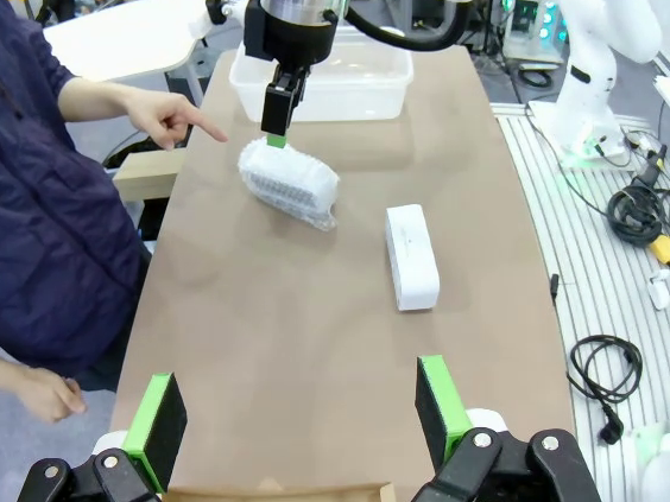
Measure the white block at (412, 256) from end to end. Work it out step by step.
True span ≈ 13.8 cm
Endpoints: (404, 207), (421, 309)
Apparent span = √((421 − 404)² + (309 − 207)²) = 103 px
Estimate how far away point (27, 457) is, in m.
1.33
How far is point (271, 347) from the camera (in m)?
0.55
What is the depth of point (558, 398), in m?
0.46
